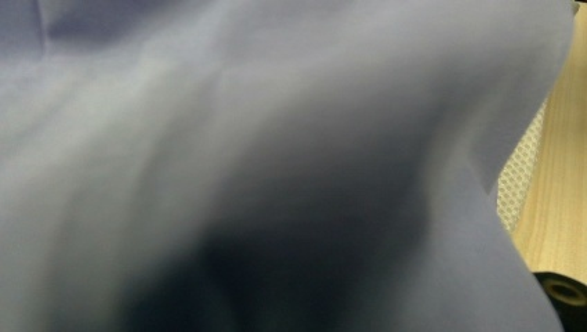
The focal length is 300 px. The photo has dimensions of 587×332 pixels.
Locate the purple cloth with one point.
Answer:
(263, 151)

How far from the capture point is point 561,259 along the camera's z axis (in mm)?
164

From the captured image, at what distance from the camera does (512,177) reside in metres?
0.18

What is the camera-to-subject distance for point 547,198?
0.606ft

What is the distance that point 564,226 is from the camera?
0.17 meters

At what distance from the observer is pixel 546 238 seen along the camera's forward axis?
17.1 cm

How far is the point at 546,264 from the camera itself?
0.16 m

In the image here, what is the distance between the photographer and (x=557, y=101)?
0.751 feet

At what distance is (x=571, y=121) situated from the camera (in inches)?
8.62
